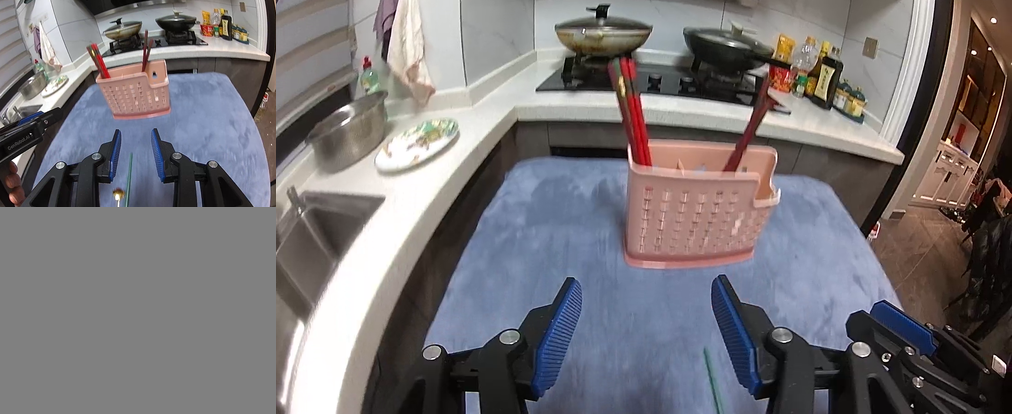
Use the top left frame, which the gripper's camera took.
Operator: Width across the pink slotted utensil holder near (137, 97), please. In m, please. Roughly is fine.
Robot: 0.18m.
Operator: Which is the far one, the pink slotted utensil holder near (137, 97) or the thin green chopstick near (129, 183)?
Robot: The pink slotted utensil holder.
Operator: Can you tell me which is farther away, the blue cloth near (203, 128) or the gold spoon near (118, 193)?
Robot: The blue cloth.
